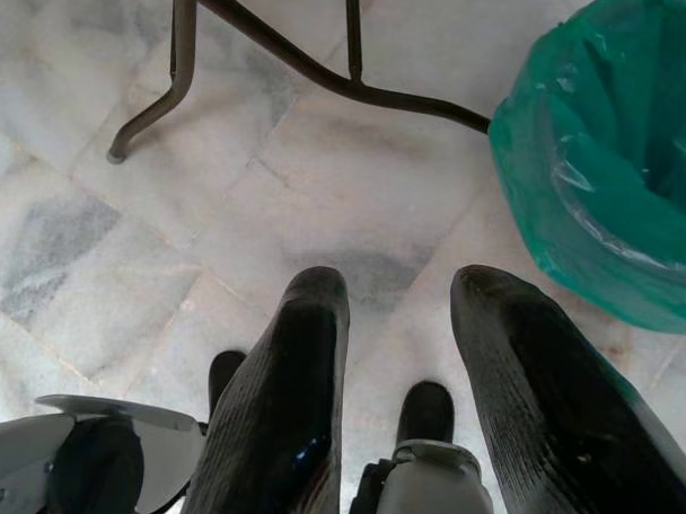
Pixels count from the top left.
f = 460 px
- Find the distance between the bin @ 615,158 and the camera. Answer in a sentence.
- The estimated depth of the bin @ 615,158 from the camera is 36.9 centimetres.
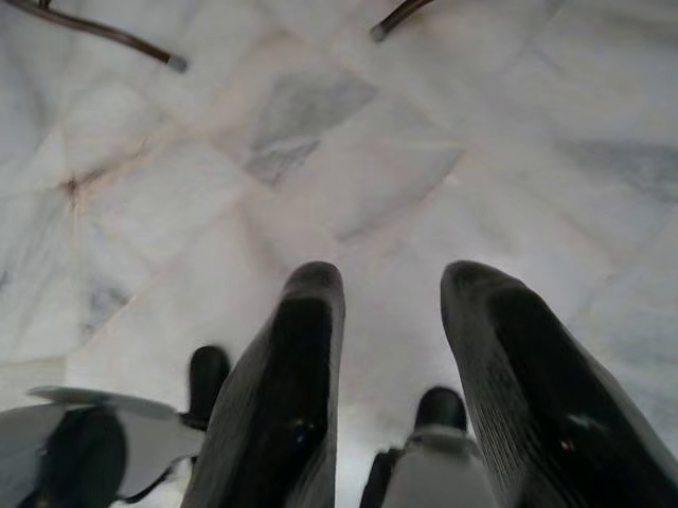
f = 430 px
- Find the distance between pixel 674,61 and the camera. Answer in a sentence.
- The estimated depth of pixel 674,61 from the camera is 78.5 centimetres.
